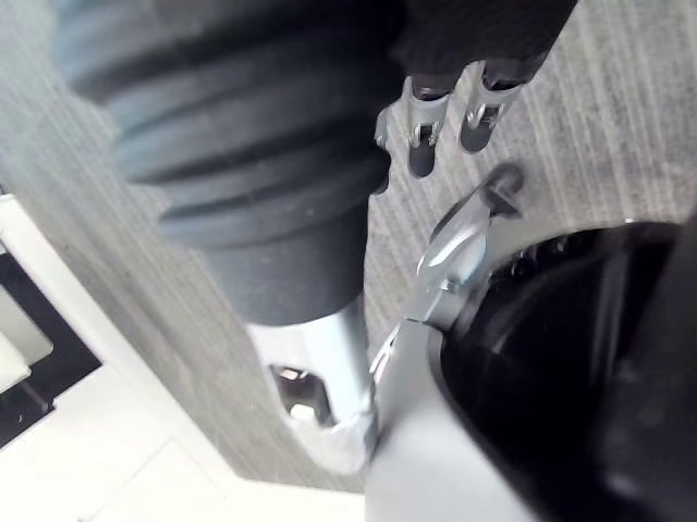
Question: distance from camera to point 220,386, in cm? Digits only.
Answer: 107.9

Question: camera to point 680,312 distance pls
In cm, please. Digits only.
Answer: 6.8

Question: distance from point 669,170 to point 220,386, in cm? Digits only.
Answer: 117.1

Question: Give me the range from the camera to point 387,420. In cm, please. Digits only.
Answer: 9.9

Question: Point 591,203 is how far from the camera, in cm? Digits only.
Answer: 49.4

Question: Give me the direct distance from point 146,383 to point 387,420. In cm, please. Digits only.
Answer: 146.9

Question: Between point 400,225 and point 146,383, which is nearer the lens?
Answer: point 400,225

